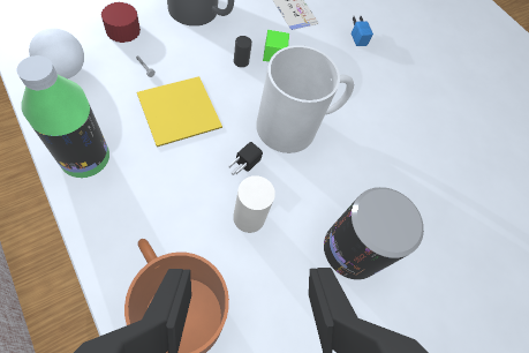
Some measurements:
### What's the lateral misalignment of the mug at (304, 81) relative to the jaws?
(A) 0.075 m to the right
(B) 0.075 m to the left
(A) 0.075 m to the right

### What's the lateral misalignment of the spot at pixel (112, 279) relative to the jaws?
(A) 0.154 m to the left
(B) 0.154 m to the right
(A) 0.154 m to the left

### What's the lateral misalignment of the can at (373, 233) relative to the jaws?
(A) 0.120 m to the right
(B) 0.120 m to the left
(A) 0.120 m to the right

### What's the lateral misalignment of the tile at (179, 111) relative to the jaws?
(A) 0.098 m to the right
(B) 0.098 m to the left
(B) 0.098 m to the left

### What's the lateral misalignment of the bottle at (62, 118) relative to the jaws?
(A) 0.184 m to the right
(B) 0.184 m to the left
(B) 0.184 m to the left

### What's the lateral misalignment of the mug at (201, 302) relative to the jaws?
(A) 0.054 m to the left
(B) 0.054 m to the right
(A) 0.054 m to the left

